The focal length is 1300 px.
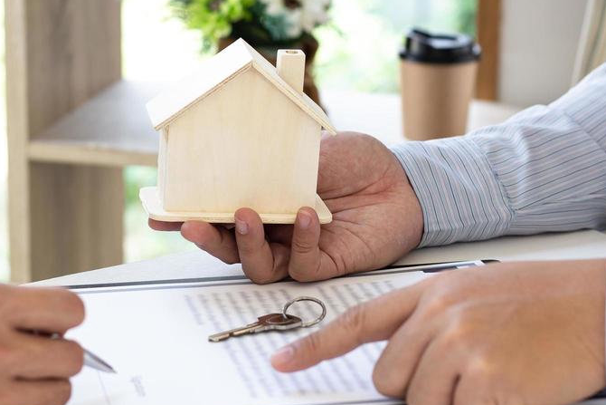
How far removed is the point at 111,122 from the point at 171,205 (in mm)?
1220

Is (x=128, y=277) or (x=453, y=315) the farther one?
(x=128, y=277)

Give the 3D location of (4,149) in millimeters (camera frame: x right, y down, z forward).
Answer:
(-925, -162, 3984)

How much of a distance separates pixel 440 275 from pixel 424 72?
1200 millimetres

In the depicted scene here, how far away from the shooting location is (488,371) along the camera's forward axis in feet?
2.69

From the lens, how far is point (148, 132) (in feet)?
7.12

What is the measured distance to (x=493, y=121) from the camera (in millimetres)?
2251

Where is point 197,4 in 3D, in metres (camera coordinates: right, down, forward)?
(-0.17, -0.32, 2.12)

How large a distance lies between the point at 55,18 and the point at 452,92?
26.9 inches

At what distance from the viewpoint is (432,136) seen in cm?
207

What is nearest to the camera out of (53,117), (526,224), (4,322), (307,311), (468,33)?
(4,322)

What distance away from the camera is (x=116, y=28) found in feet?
8.09

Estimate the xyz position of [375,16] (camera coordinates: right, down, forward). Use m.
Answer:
(0.18, -0.46, 3.26)

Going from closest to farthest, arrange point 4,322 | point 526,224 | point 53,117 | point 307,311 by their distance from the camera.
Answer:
point 4,322, point 307,311, point 526,224, point 53,117

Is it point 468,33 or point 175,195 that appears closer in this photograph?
point 175,195

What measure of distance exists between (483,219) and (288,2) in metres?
1.02

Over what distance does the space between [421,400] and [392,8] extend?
96.6 inches

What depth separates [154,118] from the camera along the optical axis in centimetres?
102

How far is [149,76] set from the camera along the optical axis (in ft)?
11.8

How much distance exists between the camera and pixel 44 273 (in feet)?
7.53

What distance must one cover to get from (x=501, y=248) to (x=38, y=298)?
0.50m

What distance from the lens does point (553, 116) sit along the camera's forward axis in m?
1.26

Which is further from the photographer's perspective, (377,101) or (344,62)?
(344,62)
